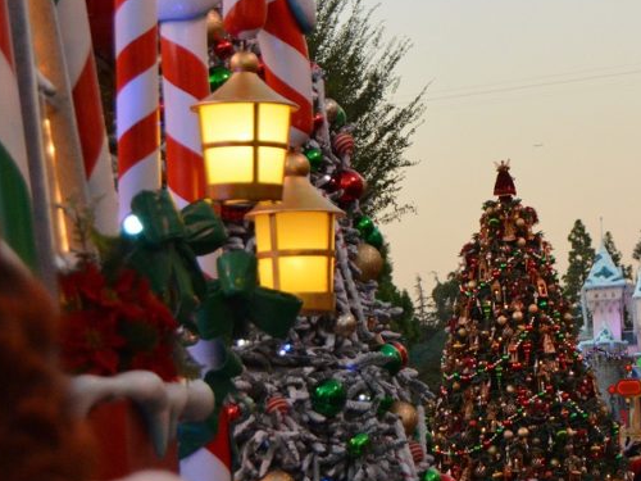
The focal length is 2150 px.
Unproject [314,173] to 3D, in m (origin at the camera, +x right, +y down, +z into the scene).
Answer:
(-0.03, -0.34, 11.01)

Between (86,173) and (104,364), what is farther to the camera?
(86,173)

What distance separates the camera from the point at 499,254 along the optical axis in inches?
1118

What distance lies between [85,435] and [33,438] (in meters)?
0.10

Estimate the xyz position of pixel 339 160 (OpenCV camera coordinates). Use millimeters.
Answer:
(98, -420, 11357)

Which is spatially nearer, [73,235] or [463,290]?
[73,235]

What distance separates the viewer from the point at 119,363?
17.1ft

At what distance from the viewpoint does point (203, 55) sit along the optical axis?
28.0ft

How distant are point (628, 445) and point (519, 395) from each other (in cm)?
198

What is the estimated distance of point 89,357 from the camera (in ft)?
16.5

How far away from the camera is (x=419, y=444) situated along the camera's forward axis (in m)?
11.6

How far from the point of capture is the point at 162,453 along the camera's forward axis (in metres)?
5.33

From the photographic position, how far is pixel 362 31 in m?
27.0

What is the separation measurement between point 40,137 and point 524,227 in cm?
2330

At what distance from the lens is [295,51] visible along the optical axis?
9.98 metres

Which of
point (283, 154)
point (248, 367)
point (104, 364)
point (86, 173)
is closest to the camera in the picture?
point (104, 364)

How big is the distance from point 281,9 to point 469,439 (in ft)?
61.3

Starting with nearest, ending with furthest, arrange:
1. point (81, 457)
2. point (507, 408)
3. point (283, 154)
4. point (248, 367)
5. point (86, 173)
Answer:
point (81, 457) → point (86, 173) → point (283, 154) → point (248, 367) → point (507, 408)

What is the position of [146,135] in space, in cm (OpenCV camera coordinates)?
(-62, -38, 775)

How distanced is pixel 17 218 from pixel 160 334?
1.83ft

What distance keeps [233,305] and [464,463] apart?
20990 mm

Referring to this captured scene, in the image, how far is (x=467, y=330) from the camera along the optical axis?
28.5 m

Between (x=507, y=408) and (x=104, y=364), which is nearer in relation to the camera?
(x=104, y=364)
